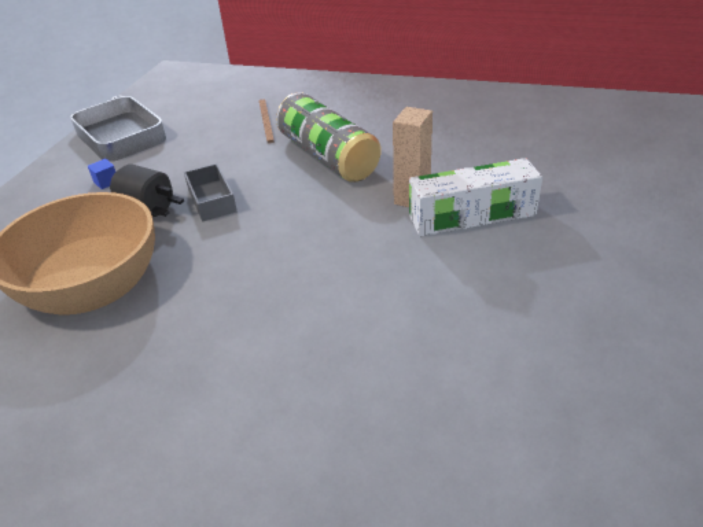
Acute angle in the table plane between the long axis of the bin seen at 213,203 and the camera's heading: 21°
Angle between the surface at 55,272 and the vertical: 90°
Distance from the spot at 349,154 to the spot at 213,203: 14.1cm
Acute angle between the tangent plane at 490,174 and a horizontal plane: 0°
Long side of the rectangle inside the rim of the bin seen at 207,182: 6.2cm
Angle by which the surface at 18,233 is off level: 81°
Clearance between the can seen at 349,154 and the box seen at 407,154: 3.7cm
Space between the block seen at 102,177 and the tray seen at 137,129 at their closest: 3.1cm
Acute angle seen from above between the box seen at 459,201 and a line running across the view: 12°
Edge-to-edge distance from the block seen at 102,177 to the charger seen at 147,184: 4.2cm
